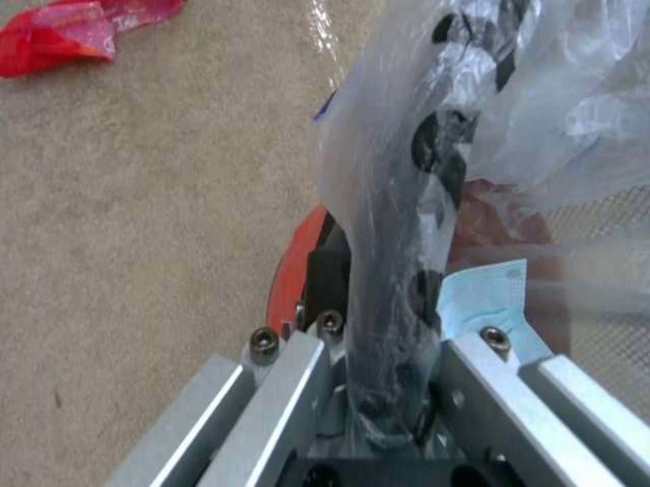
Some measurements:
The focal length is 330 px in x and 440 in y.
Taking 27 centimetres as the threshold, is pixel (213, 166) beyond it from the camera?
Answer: Yes
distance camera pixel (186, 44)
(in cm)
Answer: 46.1
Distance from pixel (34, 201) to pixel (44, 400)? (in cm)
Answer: 16.7
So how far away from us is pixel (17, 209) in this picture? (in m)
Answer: 0.365
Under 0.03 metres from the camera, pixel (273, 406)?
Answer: No
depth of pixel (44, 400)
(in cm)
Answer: 34.0
